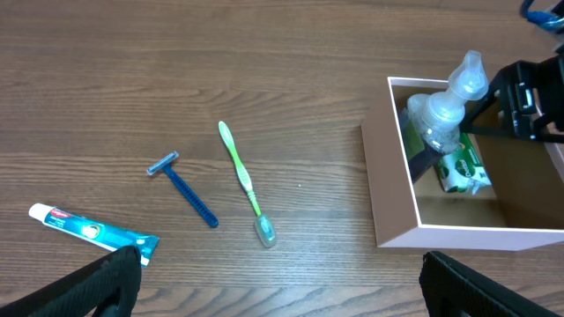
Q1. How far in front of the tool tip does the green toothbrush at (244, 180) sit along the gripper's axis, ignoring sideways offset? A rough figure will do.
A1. In the pointing direction, the distance still to close between the jaws and the green toothbrush at (244, 180) is 0.25 metres.

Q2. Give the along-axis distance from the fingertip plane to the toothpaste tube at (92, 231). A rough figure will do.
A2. The along-axis distance from the fingertips to the toothpaste tube at (92, 231) works out to 0.18 metres.

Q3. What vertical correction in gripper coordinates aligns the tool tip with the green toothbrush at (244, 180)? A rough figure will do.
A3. In the tool frame, the vertical correction needed to align with the green toothbrush at (244, 180) is 0.11 metres down.

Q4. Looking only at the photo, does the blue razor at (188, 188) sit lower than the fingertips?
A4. No.

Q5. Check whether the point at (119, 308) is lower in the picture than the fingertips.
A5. Yes.

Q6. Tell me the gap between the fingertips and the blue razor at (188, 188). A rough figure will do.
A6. The blue razor at (188, 188) sits 0.29 metres from the gripper's fingertips.

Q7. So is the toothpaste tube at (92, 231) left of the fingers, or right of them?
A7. In the photo, the toothpaste tube at (92, 231) is found to the left of the gripper.

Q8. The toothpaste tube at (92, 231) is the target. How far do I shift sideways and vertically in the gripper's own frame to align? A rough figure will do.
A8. To line the gripper up with the toothpaste tube at (92, 231) in its own frame, it should move 0.21 metres left and 0.14 metres down.

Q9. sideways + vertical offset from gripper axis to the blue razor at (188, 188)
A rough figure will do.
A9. In the tool frame, pointing the fingers straight at the blue razor at (188, 188) calls for a shift of 0.12 metres left and 0.12 metres down.

